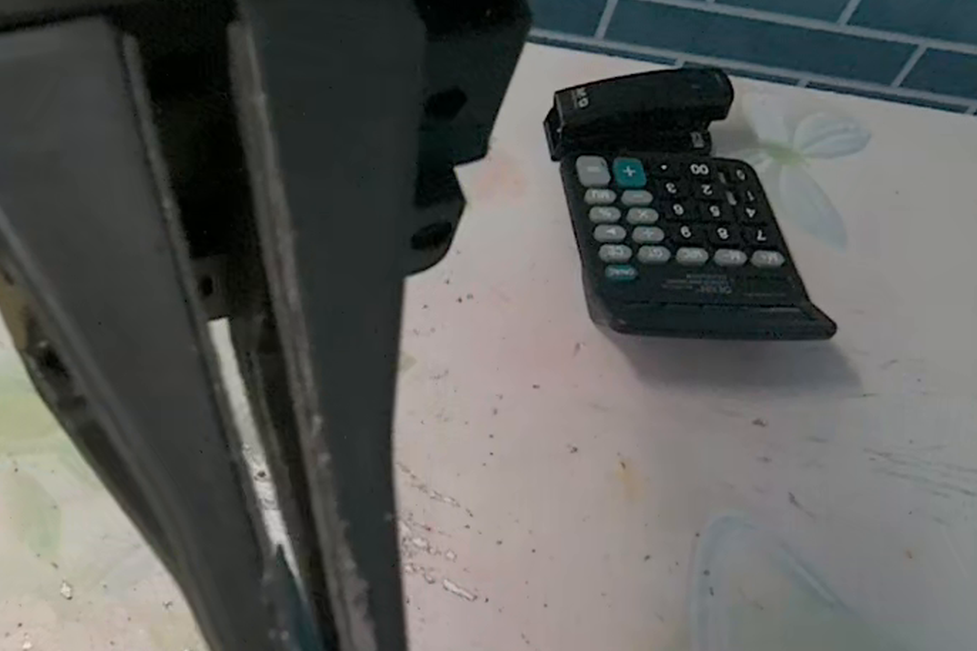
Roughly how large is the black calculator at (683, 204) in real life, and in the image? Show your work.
True size ≈ 15.6 cm
Opposite edges: (650, 71), (717, 337)
Apparent size = sqrt((717 - 650)^2 + (337 - 71)^2) = 274 px
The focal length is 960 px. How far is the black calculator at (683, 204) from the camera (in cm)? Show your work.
Depth = focal length * true size / apparent size = 960 * 15.6 / 274 = 54.7 cm
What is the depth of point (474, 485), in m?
0.475
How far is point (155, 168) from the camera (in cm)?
9.9
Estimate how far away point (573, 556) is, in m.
0.463
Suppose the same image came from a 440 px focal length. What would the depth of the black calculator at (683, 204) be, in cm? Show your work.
Depth = focal length * true size / apparent size = 440 * 15.6 / 274 = 25.1 cm
